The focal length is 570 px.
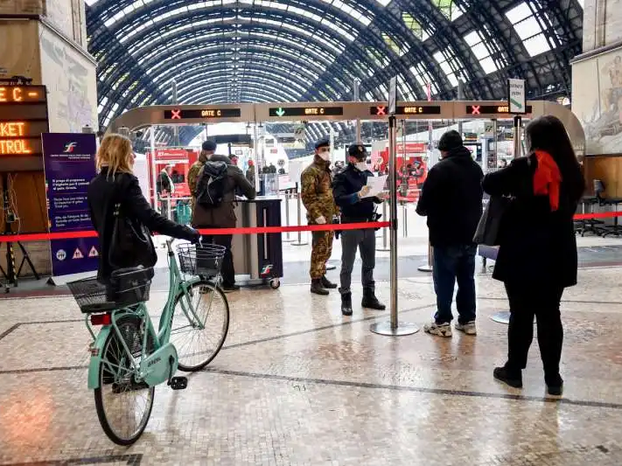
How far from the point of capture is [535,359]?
160 inches

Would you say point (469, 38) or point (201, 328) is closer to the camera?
point (201, 328)

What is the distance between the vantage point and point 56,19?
8.78 m

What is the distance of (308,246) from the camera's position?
417 inches

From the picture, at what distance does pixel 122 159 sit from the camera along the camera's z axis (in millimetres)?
3177

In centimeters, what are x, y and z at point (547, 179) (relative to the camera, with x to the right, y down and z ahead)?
(133, -30, 327)

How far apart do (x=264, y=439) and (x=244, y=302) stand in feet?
10.8

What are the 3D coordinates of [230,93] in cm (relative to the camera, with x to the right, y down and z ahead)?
(-923, -1604, 6549)

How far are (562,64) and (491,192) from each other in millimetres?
23630

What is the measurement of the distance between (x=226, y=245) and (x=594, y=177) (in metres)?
10.3

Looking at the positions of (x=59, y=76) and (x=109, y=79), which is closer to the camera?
(x=59, y=76)

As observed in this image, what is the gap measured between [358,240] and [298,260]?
3556mm

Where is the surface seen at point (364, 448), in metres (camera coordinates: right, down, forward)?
(0.26, 1.05, 2.79)

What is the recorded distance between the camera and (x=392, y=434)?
294cm

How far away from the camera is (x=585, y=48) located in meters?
13.4

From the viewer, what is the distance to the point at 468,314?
4755 millimetres

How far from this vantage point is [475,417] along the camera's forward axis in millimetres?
3131

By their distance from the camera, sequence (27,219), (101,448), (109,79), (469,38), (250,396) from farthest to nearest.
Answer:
1. (109,79)
2. (469,38)
3. (27,219)
4. (250,396)
5. (101,448)

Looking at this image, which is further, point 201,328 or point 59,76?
point 59,76

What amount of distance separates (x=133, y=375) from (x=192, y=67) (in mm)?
48709

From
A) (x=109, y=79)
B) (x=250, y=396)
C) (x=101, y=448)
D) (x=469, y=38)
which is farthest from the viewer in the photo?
(x=109, y=79)

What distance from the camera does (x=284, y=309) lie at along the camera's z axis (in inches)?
226

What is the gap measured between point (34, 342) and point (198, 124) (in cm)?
641
